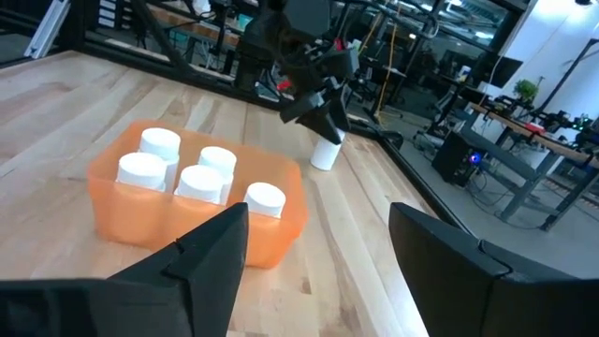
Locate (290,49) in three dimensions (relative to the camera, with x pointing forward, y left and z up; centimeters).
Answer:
(40.9, 0.8, 15.9)

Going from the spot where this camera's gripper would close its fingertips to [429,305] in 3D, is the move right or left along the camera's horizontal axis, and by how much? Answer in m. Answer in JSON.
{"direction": "right", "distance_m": 0.026}

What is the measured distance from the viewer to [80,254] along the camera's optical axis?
24.2 centimetres

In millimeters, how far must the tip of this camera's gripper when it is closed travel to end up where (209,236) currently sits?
46

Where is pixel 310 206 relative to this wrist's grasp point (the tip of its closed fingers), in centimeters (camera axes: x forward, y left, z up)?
(31.1, -0.8, -3.4)

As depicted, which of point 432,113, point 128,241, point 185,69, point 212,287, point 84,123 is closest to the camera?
point 212,287

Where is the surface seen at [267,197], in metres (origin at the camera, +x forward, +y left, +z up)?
(0.255, 0.024, -0.025)

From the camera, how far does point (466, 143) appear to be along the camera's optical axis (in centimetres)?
316.1

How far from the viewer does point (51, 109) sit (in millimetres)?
410

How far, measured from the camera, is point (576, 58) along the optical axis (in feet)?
11.897

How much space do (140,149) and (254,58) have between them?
1.501ft

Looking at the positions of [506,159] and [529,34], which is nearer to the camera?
[506,159]

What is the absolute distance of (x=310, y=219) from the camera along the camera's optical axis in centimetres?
39.3

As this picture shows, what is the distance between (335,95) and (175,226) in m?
0.290

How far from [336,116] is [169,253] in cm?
41.9

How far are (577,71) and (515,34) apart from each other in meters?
0.850

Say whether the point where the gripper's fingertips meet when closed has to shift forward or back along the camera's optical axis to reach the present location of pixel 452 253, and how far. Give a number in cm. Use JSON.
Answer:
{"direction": "back", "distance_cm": 3.8}

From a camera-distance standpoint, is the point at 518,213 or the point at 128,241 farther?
the point at 518,213

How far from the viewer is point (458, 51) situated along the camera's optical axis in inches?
156.79

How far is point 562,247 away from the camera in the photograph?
9.048ft

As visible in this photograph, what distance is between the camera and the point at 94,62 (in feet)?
1.997

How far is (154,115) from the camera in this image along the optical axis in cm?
49.8

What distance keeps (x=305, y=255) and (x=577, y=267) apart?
10.749ft

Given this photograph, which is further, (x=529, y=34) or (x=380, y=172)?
(x=529, y=34)

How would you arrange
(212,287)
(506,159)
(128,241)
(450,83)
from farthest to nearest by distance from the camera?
(450,83) → (506,159) → (128,241) → (212,287)

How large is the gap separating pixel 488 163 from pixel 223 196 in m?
3.758

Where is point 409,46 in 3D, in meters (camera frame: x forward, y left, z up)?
(3.780, -1.405, 1.511)
